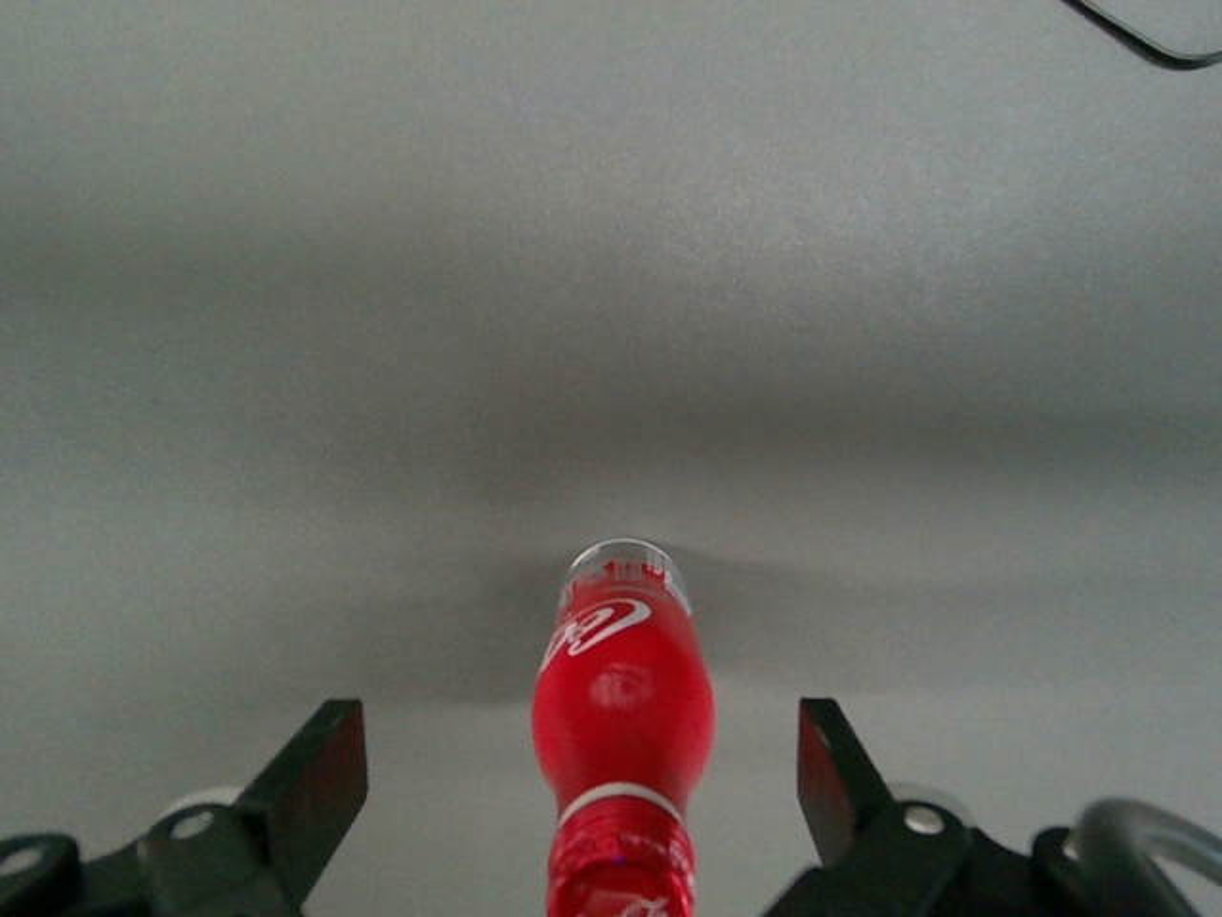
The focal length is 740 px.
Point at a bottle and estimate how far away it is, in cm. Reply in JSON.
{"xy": [619, 736], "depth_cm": 16.6}
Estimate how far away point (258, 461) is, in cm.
29.6
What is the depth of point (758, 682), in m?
0.308
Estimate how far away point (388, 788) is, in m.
0.313
